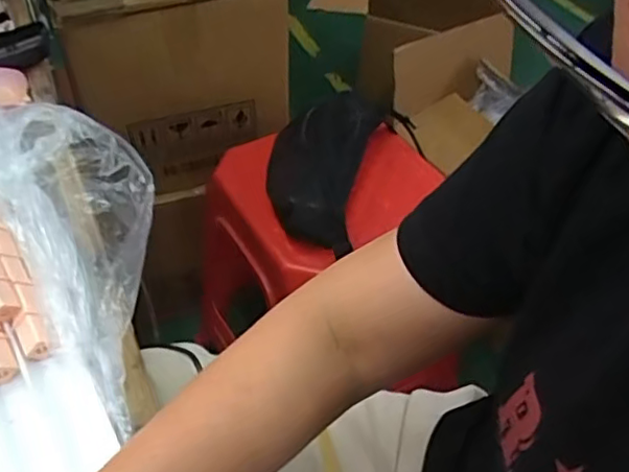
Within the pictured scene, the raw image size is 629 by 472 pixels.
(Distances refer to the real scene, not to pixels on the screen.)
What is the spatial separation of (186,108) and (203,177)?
115mm

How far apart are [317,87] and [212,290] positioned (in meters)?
1.033

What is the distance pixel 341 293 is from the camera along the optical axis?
0.372 m

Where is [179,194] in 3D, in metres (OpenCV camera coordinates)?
(-0.227, -0.069, 1.071)

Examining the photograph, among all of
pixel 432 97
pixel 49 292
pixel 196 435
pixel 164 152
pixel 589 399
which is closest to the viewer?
pixel 589 399

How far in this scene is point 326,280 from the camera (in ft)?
1.282

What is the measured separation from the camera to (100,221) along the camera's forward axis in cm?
54.1

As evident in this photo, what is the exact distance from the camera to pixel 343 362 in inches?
14.87

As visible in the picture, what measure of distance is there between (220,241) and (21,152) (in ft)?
1.912

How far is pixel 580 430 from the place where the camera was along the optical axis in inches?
10.59

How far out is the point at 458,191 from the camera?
34.0cm

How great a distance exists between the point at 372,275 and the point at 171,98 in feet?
2.431

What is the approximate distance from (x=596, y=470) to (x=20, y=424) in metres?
0.384

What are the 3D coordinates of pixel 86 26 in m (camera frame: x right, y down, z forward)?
(-0.293, -0.269, 0.819)

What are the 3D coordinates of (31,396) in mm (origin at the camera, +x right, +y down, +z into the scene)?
(-207, 118, 469)

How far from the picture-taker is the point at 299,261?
0.794m

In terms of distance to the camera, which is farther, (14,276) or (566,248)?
(14,276)

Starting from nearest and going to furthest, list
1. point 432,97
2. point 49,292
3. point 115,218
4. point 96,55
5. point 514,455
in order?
point 514,455, point 49,292, point 115,218, point 96,55, point 432,97

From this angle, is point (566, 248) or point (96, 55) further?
point (96, 55)

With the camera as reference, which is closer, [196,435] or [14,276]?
[196,435]

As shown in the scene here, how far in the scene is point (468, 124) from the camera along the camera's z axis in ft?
4.300

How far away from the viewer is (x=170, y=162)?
103.3cm

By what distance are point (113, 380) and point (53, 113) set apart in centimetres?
30.3
